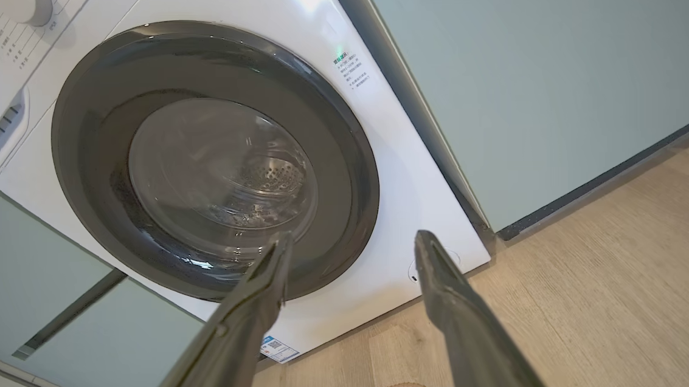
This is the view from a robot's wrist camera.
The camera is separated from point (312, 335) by 738 millimeters.
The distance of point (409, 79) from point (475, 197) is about 269 millimeters.
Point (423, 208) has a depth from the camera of 562 millimeters.
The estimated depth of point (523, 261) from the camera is 640 millimeters.
